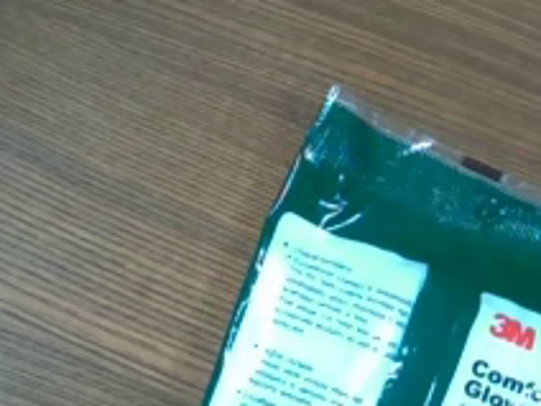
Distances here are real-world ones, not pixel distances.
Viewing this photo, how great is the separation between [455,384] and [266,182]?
3.57 inches

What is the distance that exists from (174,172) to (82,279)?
48 mm

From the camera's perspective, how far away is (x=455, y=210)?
0.936ft

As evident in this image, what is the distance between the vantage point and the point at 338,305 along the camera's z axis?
270 mm

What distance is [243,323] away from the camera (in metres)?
0.265

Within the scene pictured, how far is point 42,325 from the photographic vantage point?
0.875ft

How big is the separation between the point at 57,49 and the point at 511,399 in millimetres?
191

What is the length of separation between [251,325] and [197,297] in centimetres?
2.3

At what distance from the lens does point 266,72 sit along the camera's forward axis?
0.294 meters

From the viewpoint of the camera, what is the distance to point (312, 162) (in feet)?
0.919

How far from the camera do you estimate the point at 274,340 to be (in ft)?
0.864

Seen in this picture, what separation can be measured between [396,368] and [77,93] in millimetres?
141

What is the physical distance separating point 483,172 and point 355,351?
0.256 feet

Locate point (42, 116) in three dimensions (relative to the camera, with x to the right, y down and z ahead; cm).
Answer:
(-7.8, -3.0, 27.8)

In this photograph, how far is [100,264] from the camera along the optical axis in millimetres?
273

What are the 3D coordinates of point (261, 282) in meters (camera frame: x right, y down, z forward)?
(-0.003, 0.025, 0.268)

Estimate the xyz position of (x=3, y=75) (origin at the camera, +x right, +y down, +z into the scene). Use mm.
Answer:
(-92, -44, 278)

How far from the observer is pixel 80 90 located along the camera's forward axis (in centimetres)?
28.2
